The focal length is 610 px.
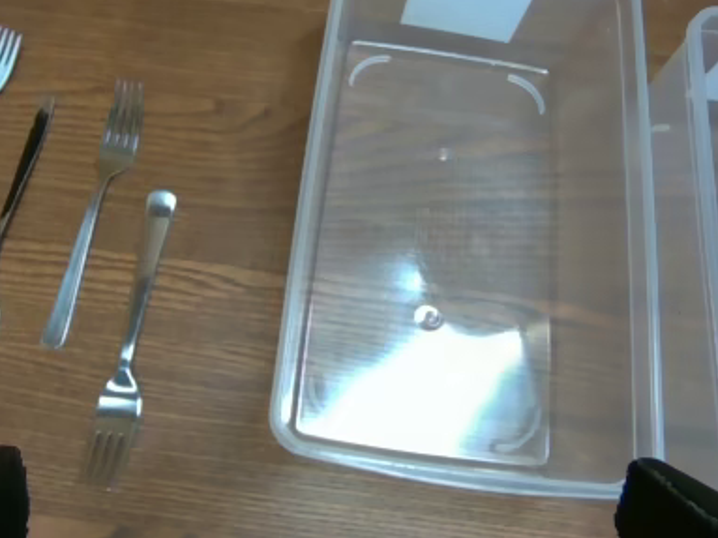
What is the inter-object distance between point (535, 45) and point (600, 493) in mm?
311

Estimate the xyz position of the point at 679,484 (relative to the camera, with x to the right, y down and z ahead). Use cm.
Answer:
(4.3, 2.9, 8.4)

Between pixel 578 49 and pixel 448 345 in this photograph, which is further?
pixel 578 49

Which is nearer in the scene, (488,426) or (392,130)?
(488,426)

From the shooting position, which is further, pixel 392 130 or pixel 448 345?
pixel 392 130

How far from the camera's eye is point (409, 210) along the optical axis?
420mm

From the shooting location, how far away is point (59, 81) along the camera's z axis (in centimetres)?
41.7

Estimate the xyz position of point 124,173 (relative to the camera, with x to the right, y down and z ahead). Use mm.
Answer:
(-158, -64, 402)

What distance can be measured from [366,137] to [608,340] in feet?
0.697

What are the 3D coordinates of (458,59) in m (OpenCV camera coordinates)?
(0.074, -0.159, 0.462)

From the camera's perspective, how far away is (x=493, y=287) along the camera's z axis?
410 mm

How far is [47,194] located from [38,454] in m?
0.166

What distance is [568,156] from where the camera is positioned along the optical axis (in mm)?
449

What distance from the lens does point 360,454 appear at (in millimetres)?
272

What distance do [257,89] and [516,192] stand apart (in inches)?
7.82

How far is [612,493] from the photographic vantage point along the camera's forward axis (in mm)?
282

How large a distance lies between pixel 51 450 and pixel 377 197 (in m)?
0.257

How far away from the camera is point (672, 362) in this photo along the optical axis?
0.410 m

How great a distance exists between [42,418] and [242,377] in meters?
0.119

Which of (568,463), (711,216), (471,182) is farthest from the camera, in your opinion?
(471,182)

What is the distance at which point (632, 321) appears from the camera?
1.077 feet

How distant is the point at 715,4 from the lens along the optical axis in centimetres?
51.3

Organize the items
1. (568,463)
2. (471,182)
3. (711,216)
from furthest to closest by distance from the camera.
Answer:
1. (471,182)
2. (568,463)
3. (711,216)
